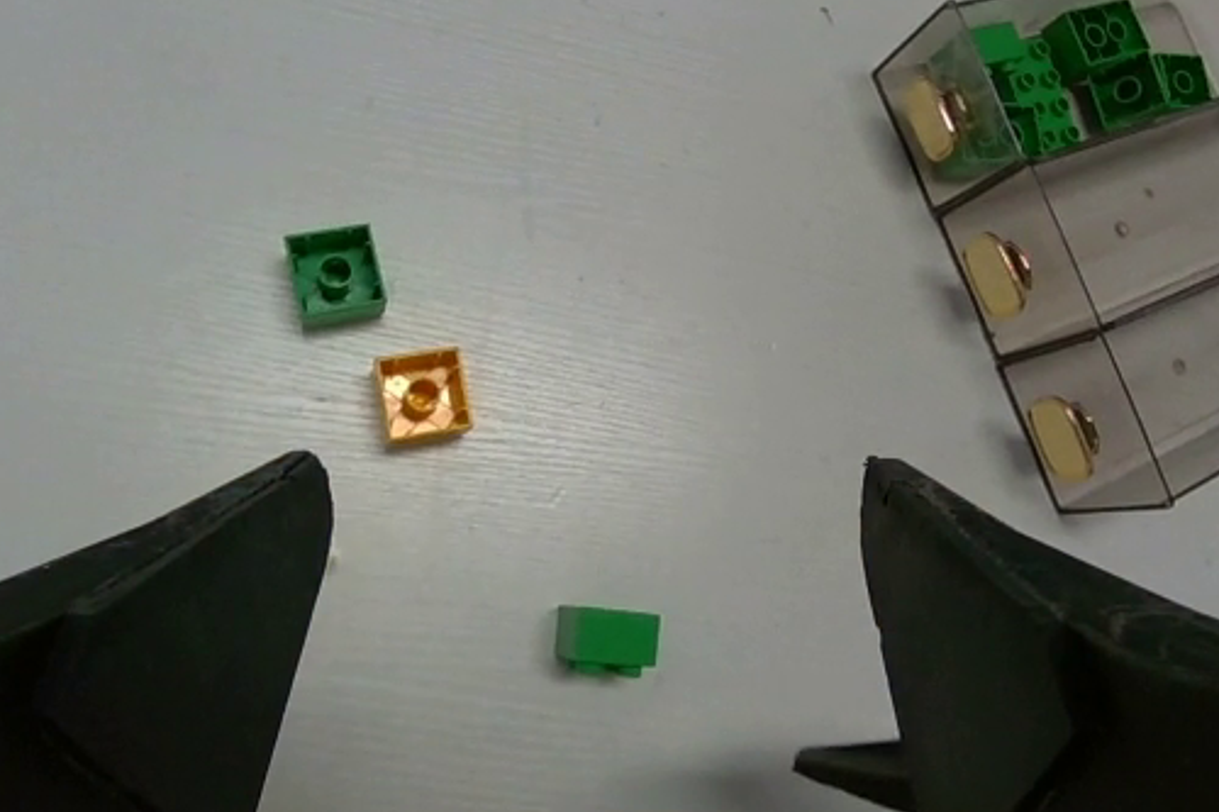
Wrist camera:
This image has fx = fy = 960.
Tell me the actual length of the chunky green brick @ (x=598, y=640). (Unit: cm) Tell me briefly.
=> 3.8cm, roughly.
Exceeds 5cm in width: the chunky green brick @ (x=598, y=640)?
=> No
